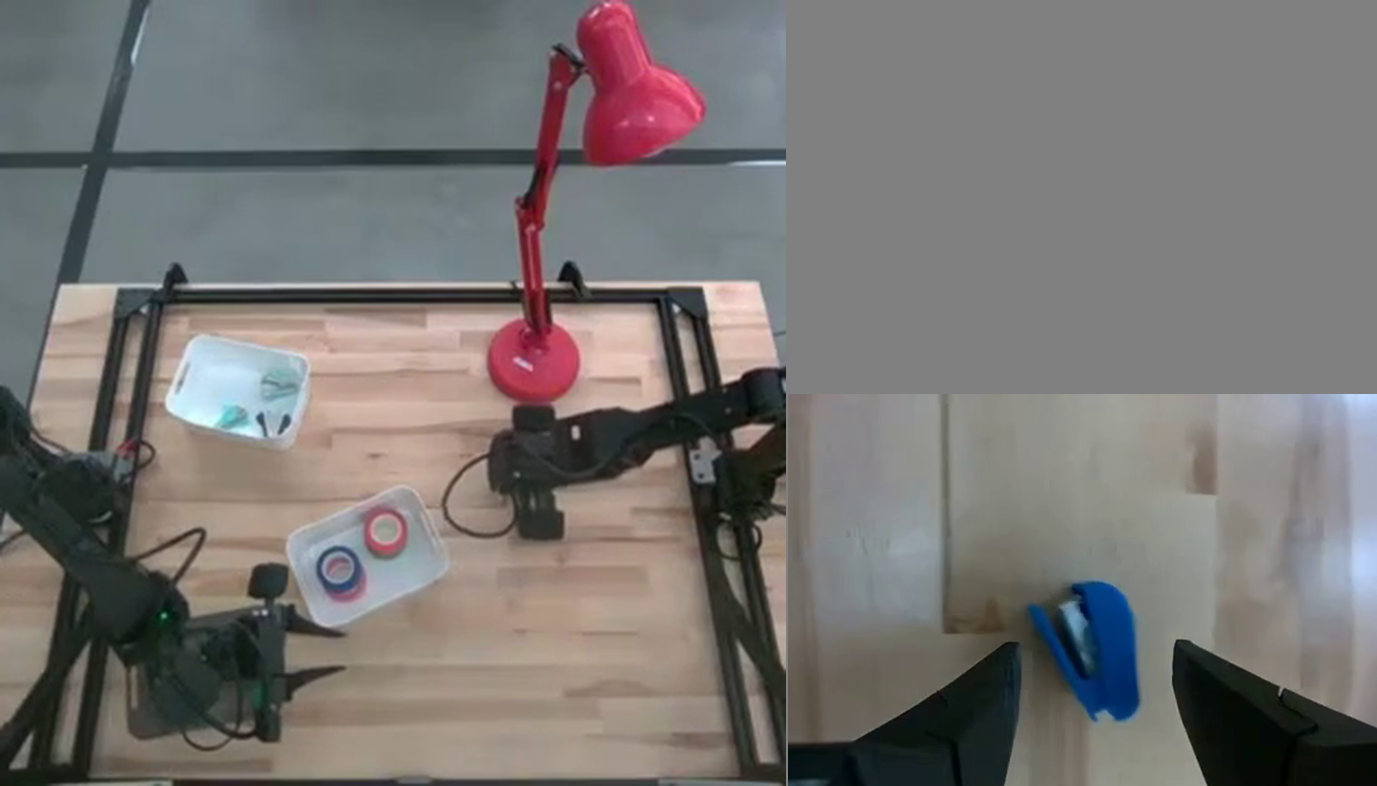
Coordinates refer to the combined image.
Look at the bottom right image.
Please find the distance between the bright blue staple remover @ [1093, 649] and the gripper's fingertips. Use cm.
About 0.5 cm.
